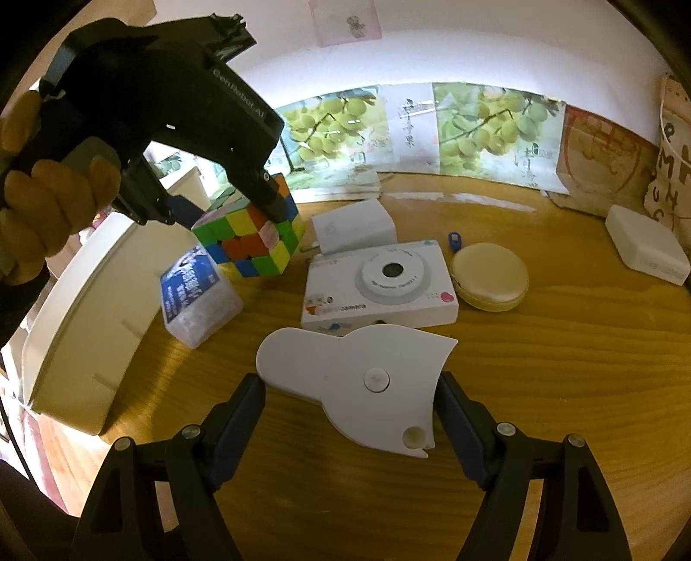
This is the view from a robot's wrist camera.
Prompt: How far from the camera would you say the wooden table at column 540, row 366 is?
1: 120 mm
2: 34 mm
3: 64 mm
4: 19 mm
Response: 1

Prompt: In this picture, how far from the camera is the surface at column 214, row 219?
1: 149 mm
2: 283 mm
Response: 1

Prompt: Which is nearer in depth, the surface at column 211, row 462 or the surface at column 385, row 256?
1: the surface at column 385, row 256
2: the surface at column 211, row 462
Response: 2

